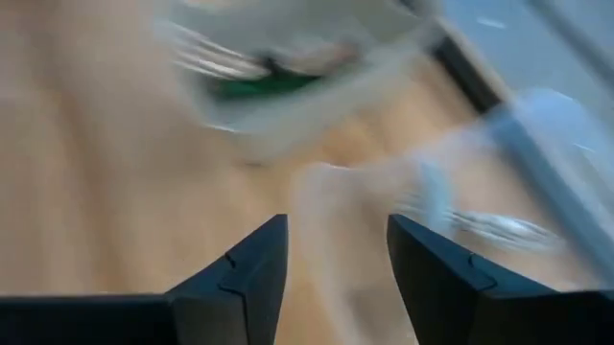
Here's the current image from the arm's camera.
[request] Estimate the straight-line distance from the gripper tips to the white bin at [289, 67]. Reply in plain English.
[reply] Measured from the fingertips, the white bin at [289, 67] is 0.208 meters away.
